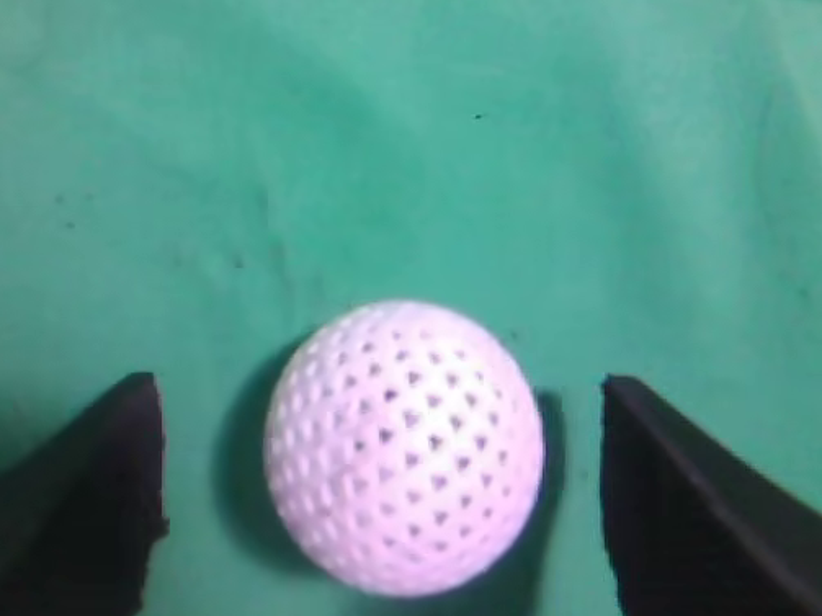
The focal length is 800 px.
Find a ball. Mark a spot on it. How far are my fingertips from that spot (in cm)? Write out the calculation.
Where the fingertips would meet: at (375, 367), depth ≈ 12.1 cm
Ball: at (406, 446), depth ≈ 10.5 cm
Forward = object depth - fingertip depth = 10.5 - 12.1 = -1.6 cm
Right of the fingertips ≈ 0.4 cm
Down from the fingertips ≈ 0.7 cm
Distance = √(forward² + right² + down²) = √((-1.6)² + 0.4² + 0.7²) = 1.8 cm
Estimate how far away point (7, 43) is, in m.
0.132
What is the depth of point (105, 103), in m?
0.134
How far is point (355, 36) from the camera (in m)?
0.135
